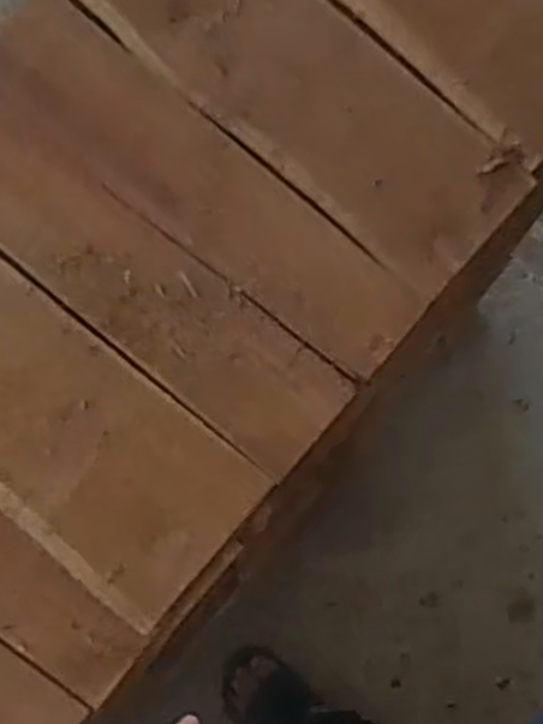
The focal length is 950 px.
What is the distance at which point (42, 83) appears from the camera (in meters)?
1.00

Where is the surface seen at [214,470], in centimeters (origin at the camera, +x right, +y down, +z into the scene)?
(-5.4, 10.6, 91.9)

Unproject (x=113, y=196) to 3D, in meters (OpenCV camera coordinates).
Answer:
(-0.150, -0.156, 0.977)

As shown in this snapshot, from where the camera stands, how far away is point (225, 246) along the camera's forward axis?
967 millimetres

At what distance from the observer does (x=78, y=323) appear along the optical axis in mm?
952

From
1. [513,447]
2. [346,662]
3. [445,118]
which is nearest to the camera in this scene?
[445,118]

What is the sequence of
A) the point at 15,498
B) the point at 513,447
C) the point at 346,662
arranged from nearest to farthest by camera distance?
the point at 15,498 → the point at 346,662 → the point at 513,447

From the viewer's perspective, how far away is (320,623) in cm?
128.6

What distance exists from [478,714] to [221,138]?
33.54 inches

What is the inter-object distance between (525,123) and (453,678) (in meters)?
0.75

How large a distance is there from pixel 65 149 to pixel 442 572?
0.78m

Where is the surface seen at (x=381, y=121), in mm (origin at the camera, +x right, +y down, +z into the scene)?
(116, -242, 1012)

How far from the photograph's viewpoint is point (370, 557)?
133.9 centimetres

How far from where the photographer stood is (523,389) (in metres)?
1.43

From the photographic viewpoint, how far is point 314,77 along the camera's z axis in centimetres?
102.3

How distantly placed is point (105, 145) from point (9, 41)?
0.14 meters

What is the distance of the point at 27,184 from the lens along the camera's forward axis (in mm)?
974

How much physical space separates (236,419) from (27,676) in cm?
31.7

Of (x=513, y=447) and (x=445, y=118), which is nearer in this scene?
(x=445, y=118)

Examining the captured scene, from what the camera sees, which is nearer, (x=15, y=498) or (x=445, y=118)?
(x=15, y=498)

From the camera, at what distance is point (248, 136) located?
1002 mm

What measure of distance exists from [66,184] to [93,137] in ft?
0.18

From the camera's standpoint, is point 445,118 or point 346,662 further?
point 346,662
